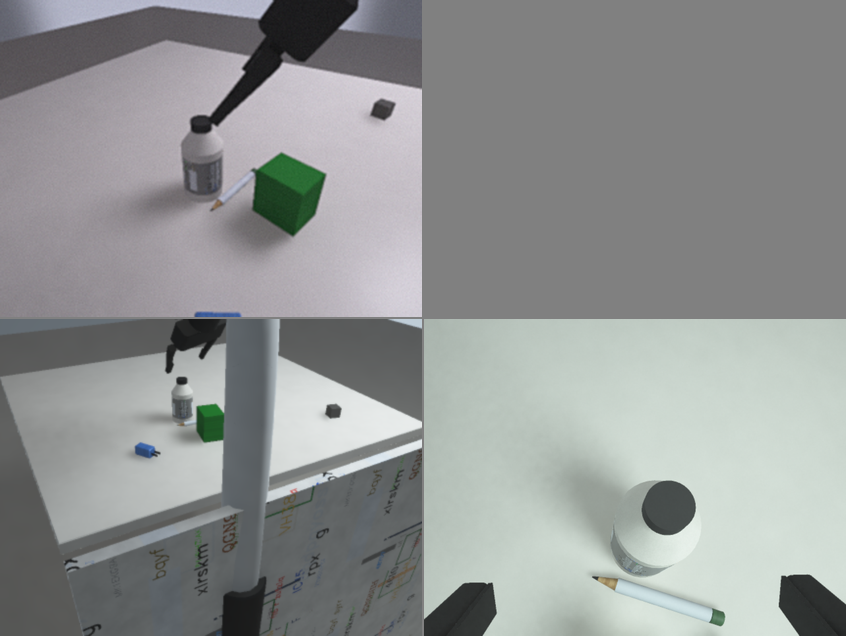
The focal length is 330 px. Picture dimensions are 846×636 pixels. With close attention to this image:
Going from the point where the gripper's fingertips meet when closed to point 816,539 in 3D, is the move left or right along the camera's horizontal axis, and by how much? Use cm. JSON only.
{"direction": "right", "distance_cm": 17.8}

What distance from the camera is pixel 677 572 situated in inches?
11.67

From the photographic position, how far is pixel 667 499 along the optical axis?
7.45 inches

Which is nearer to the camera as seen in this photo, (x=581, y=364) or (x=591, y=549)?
(x=591, y=549)

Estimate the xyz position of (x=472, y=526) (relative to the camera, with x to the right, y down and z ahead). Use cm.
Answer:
(-14.4, 4.4, 29.1)

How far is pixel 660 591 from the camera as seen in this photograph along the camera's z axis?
0.281m

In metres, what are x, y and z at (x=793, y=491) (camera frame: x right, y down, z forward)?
(0.164, 0.015, 0.340)

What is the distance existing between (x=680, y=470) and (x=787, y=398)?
0.165 meters

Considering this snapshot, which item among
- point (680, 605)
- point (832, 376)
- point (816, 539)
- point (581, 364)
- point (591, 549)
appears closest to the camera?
point (680, 605)

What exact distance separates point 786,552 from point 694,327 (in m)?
0.284

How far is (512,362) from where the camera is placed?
0.360 meters

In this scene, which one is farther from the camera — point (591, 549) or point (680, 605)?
point (591, 549)

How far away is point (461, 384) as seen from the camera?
1.125 ft

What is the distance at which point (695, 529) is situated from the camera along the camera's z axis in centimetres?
21.6

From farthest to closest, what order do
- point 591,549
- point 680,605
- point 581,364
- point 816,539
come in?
1. point 581,364
2. point 816,539
3. point 591,549
4. point 680,605

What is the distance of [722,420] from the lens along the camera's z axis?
1.191ft

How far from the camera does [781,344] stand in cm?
41.6

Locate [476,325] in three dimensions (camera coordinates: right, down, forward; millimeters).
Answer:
(-180, -172, 373)

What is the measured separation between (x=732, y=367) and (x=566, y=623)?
12.98 inches

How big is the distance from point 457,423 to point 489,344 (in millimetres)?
103

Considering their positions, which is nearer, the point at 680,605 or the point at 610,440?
the point at 680,605

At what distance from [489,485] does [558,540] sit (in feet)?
0.276

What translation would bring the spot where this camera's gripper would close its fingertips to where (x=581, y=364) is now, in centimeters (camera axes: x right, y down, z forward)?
(-6.1, -16.8, 25.7)

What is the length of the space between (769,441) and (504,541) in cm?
28.8

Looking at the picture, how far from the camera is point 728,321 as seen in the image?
420 mm

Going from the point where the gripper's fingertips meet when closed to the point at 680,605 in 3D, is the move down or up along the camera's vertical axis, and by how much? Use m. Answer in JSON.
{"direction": "down", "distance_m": 0.067}

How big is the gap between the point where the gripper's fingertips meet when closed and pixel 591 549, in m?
0.188
